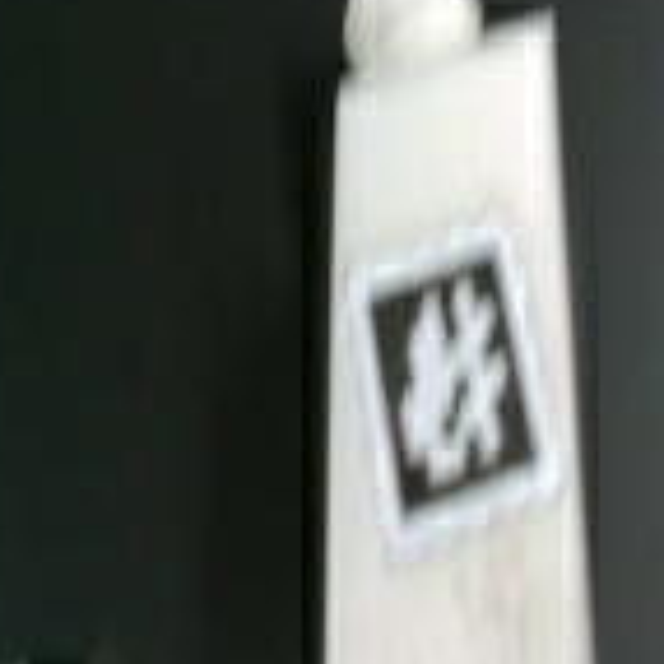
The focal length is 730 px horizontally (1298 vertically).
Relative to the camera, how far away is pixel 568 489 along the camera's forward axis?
9.9cm

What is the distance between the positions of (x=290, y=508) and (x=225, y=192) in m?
0.040

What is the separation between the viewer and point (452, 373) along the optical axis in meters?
0.103

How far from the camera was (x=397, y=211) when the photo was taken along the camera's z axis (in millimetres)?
109

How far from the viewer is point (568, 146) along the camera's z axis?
152mm

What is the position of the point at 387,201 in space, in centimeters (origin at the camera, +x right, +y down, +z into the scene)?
(0.8, -1.1, 10.9)

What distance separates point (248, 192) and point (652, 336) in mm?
83

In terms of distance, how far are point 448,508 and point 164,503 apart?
0.060 metres

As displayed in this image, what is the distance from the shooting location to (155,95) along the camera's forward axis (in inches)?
6.11

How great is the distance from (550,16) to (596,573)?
69 millimetres

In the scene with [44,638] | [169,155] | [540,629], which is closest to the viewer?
[540,629]

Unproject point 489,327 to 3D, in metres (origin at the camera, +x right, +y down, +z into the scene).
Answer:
(0.023, 0.000, 0.104)

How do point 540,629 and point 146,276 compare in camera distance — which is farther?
point 146,276

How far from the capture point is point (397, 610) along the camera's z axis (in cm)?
9.6

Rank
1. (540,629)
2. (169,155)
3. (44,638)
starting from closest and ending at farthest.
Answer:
(540,629)
(44,638)
(169,155)

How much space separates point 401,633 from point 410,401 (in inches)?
0.72

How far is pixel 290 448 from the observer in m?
0.138

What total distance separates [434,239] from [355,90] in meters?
0.019

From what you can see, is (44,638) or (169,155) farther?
(169,155)

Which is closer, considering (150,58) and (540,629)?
(540,629)

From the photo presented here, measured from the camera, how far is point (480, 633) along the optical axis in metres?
0.094

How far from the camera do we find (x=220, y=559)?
5.28 inches

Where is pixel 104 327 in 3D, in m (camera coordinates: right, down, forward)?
(-0.043, -0.001, 0.144)
